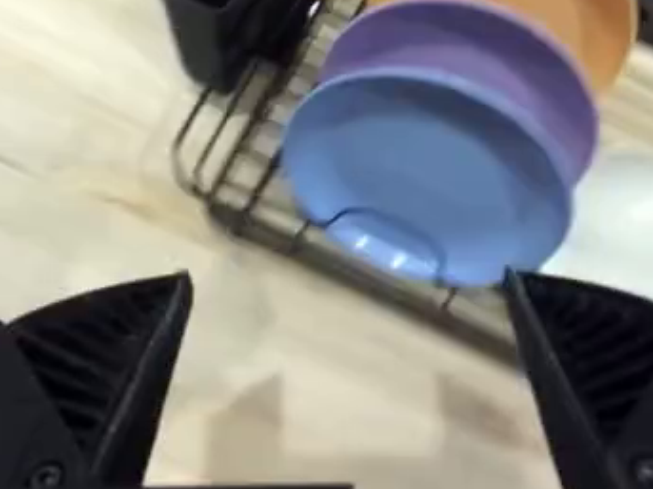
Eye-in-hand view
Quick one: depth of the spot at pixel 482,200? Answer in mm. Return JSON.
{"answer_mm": 419}
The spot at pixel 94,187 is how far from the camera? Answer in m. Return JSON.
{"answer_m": 0.472}
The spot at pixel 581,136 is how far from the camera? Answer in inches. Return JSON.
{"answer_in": 15.3}
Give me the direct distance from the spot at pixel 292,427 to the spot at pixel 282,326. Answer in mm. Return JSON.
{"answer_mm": 65}
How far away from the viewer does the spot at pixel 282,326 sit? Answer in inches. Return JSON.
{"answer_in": 18.3}
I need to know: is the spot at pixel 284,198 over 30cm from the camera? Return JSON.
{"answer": true}
